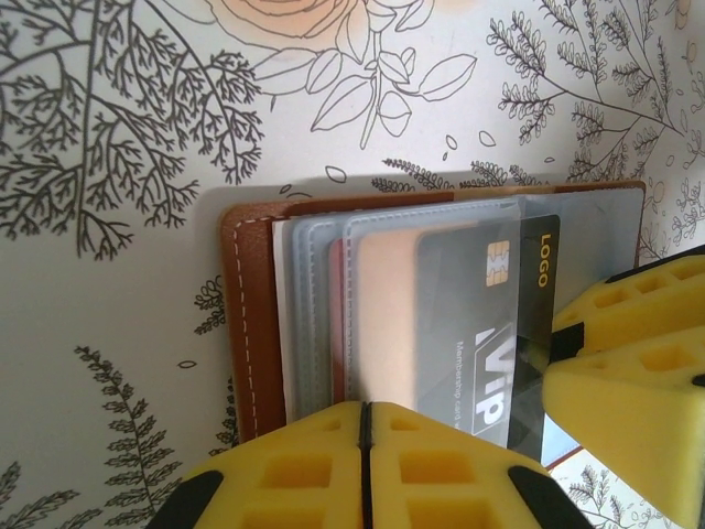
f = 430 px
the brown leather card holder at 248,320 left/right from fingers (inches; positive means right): -0.9
